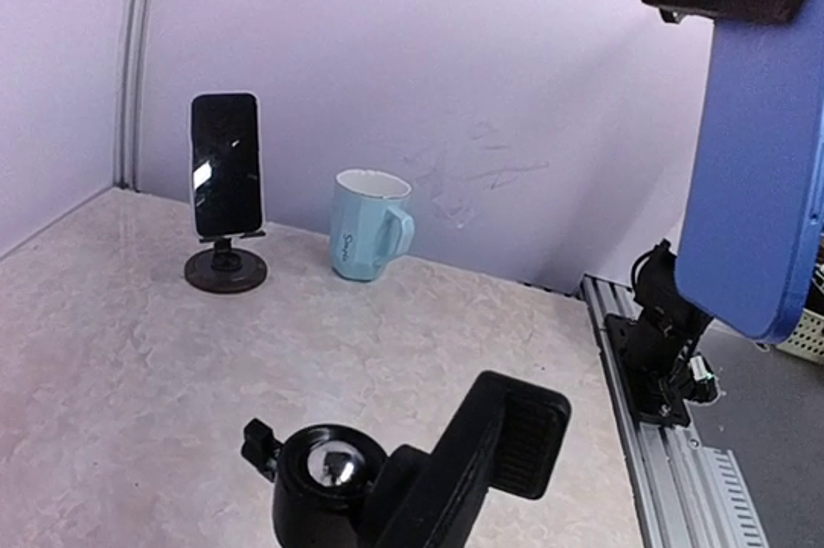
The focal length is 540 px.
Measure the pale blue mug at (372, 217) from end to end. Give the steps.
Physical size ≈ 12.6 cm
Opposite edges: (372, 171), (372, 279)
Size in pixels = 279 − 171 = 108 px
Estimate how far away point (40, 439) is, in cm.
30.7
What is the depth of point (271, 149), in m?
0.702
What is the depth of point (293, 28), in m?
0.605
